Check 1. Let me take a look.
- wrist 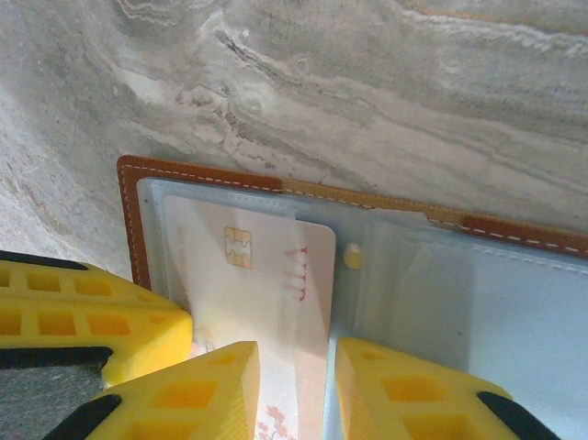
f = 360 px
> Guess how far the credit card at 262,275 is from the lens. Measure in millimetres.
97
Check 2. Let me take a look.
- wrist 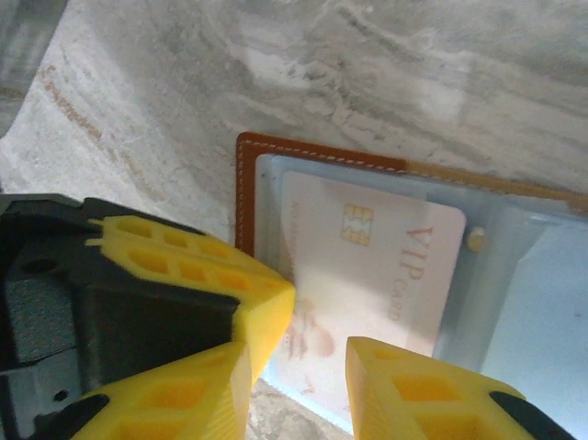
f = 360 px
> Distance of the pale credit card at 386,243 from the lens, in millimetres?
101
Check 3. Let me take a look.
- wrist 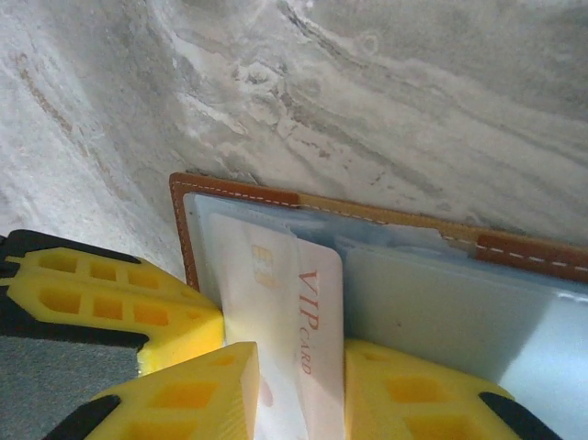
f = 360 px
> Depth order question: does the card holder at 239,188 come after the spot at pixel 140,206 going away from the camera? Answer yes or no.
no
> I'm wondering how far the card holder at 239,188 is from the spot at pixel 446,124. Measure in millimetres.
60
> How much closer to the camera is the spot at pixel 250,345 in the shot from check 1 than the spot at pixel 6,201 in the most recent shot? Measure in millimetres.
237
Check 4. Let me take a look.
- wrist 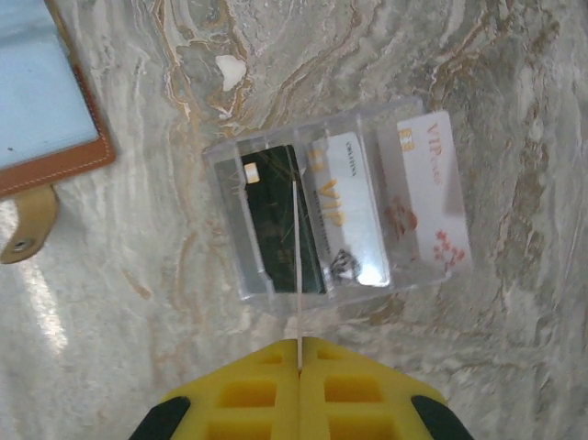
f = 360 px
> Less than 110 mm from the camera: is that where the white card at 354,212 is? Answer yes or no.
no
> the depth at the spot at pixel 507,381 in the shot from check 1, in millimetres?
76
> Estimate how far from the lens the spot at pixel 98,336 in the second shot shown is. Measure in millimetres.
75
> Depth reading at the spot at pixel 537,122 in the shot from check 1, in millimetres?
64
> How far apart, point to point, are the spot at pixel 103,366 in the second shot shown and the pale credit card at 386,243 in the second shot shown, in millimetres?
76
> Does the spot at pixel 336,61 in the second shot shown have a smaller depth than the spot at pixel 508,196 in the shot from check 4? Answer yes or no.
yes
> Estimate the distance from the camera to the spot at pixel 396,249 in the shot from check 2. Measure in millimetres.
100
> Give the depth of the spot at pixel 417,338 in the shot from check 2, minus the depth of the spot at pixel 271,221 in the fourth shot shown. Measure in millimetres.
-102
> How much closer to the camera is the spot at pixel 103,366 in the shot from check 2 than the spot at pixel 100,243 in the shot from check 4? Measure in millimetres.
143
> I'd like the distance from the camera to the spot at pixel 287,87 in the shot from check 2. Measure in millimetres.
112
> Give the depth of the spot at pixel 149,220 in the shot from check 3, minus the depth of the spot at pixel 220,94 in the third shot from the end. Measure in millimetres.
26
